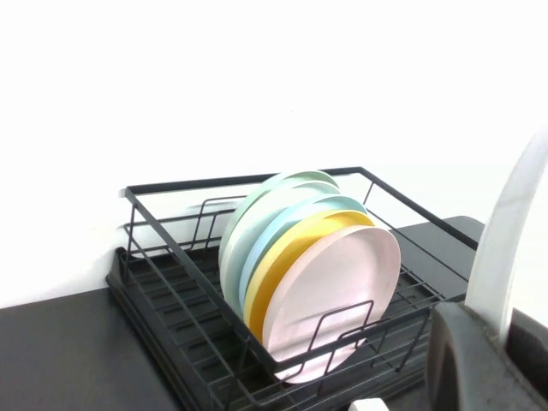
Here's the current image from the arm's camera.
**Is the camera more than 30 cm away from the spot at pixel (50,376)?
A: Yes
B: No**
A

**Seen from the camera, which is farther off, the spot at pixel (157,115) or the spot at pixel (256,276)?
A: the spot at pixel (157,115)
B: the spot at pixel (256,276)**
A

**please estimate depth for the spot at pixel (229,379)
A: 105 cm
B: 55 cm**
B

**Need depth of the spot at pixel (111,169) from the camera.
A: 59 cm
B: 38 cm**
A

**Need depth of the spot at pixel (137,72) from the camera.
A: 111 cm
B: 54 cm**
B

